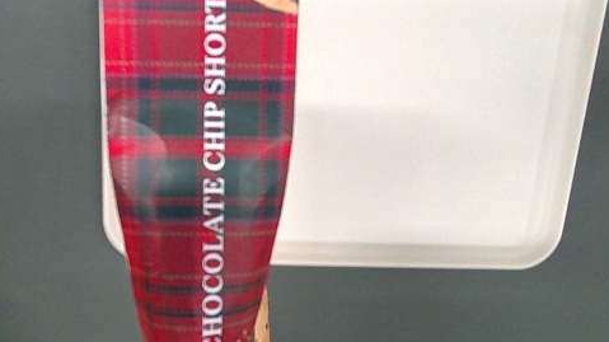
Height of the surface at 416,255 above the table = 0.0 cm
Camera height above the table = 39.8 cm
